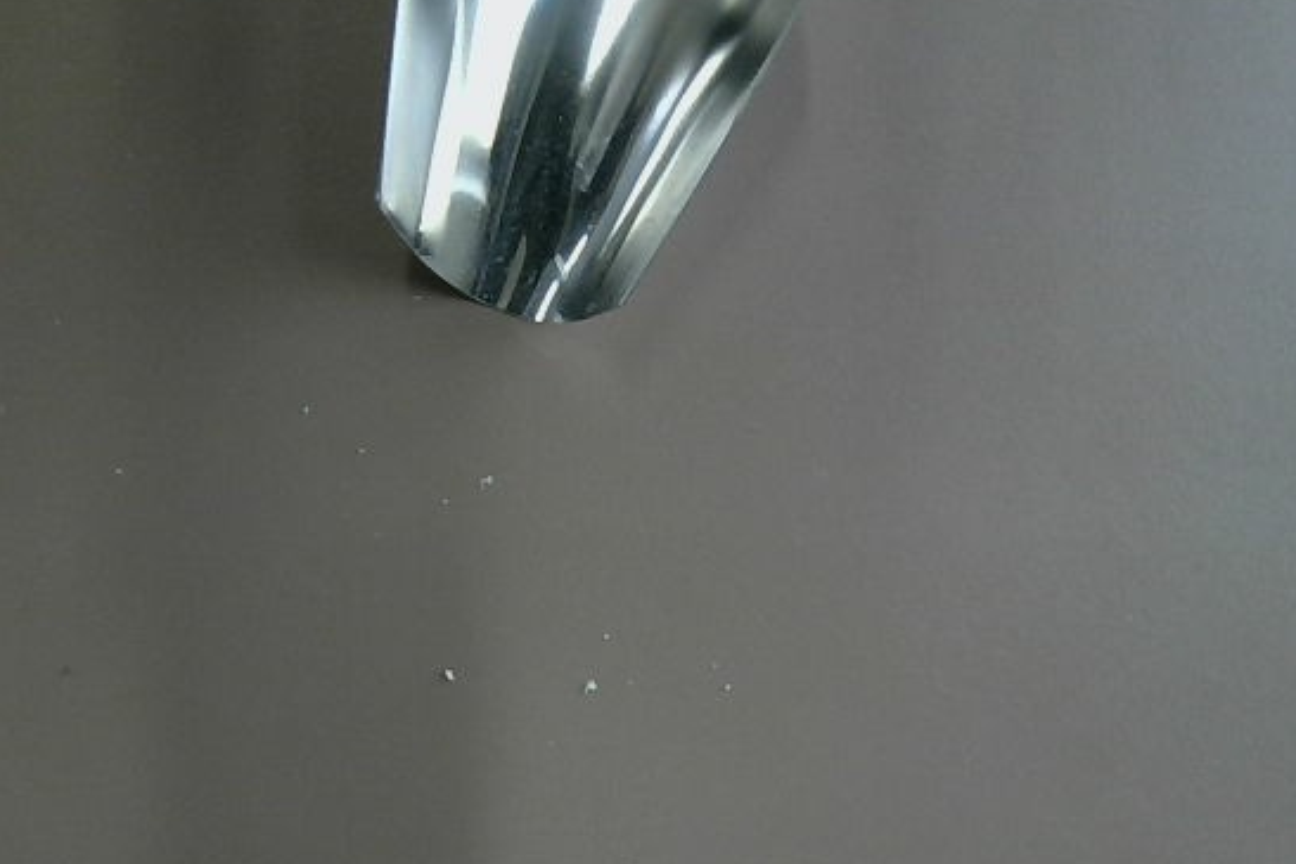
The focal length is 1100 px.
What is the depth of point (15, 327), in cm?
30.3
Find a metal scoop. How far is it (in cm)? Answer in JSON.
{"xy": [539, 192], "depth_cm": 28.3}
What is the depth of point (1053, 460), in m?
0.306
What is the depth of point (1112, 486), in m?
0.306
